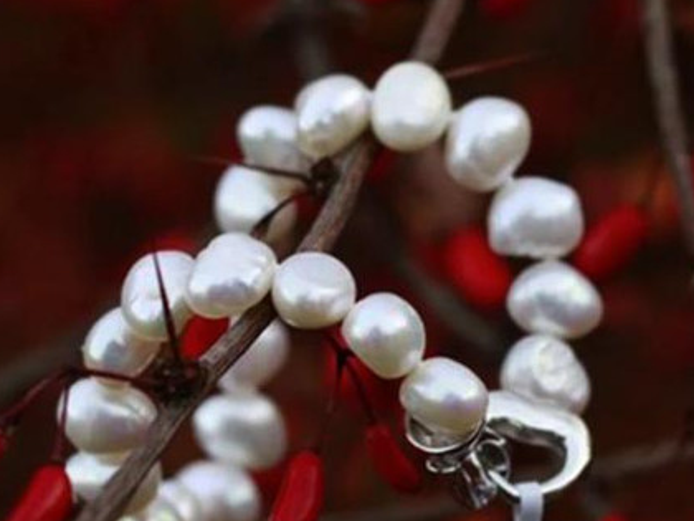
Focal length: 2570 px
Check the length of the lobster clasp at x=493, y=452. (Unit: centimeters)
1.6 cm
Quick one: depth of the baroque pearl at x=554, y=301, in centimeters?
26.1 cm
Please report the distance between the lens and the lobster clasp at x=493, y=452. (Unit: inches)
9.8 in
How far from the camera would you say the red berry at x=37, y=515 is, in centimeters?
22.8 cm
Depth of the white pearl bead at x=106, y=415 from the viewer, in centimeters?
23.7 cm
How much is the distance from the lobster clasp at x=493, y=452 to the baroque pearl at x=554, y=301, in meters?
0.020 m
